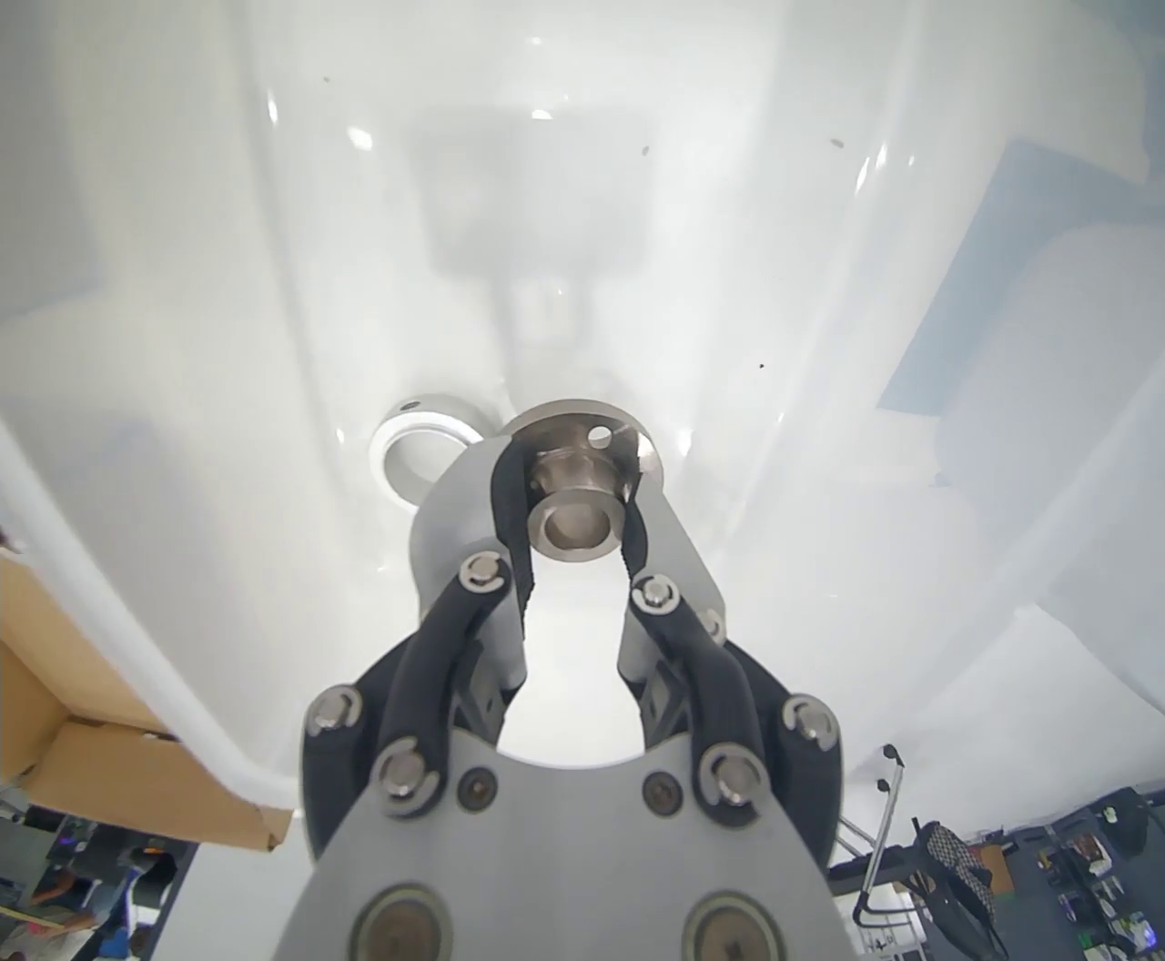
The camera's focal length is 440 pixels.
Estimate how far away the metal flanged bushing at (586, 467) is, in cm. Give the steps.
True size ≈ 4.9 cm
Edges: (570, 400), (608, 552)
Size in the image = √((608 - 570)² + (552 - 400)²) = 157 px
Distance = focal length × true size / size in the image = 440 × 4.9 / 157 = 13.7 cm
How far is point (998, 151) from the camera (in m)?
0.114
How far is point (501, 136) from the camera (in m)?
0.116
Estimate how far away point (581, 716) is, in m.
0.303
